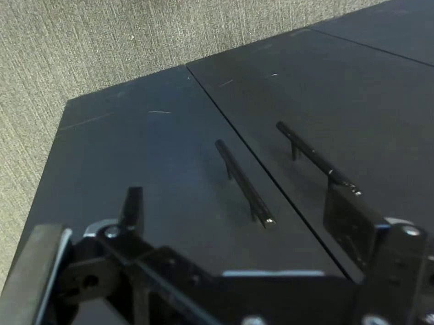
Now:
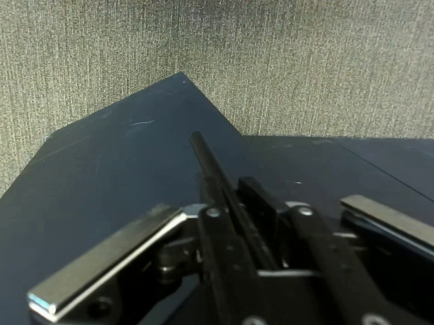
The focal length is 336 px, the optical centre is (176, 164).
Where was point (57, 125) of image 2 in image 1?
[68, 94]
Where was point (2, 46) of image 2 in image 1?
[0, 41]
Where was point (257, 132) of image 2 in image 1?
[242, 42]
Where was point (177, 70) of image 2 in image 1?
[153, 11]
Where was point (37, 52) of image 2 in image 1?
[29, 36]
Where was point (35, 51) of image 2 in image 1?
[28, 35]
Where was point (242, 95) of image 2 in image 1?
[218, 14]
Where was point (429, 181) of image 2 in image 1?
[393, 37]
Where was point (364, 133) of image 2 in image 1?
[343, 11]
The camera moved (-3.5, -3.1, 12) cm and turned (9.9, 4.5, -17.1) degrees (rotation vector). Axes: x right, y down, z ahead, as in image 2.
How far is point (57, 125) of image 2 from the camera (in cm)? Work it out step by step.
In image 1: (68, 94)
Lens distortion: small
With the camera's turn undone = (68, 94) rotated by (-9.9, -4.5, 17.1) degrees = (59, 119)
Parallax in y = 119 - 125 = -6 px, too small to triangulate
Depth ≈ 82.3 cm
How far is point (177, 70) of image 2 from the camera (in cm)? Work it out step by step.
In image 1: (153, 11)
Lens distortion: small
With the camera's turn undone = (153, 11) rotated by (-9.9, -4.5, 17.1) degrees = (164, 72)
Parallax in x = 164 - 177 = -13 px
Pixels from centre = 164 - 176 = -12 px
Depth = (focal length * move right - pixels from centre * move ahead) / parallax = (336 * (-3.5) - (-12) * 12) / (-13) = (-1176 - (-144)) / (-13) = -1032 / (-13) = 79.4 cm
